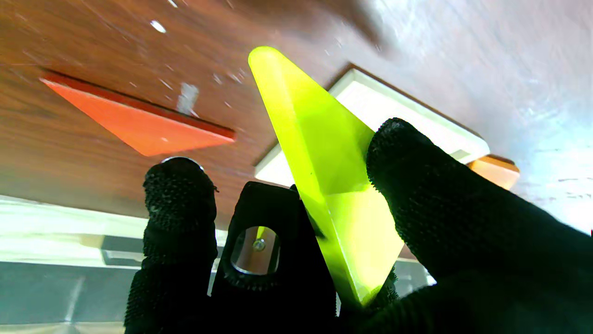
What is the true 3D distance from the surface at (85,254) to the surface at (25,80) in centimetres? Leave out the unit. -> 35.1
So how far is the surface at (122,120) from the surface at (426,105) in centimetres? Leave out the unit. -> 23.6
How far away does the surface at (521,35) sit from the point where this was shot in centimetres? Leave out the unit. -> 13.8
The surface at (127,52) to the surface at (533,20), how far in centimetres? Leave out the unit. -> 22.9
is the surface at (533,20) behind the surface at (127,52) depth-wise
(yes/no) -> No
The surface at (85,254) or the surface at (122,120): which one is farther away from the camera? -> surface at (85,254)
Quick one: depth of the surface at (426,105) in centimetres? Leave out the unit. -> 19.0
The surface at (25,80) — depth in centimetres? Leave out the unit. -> 17.5
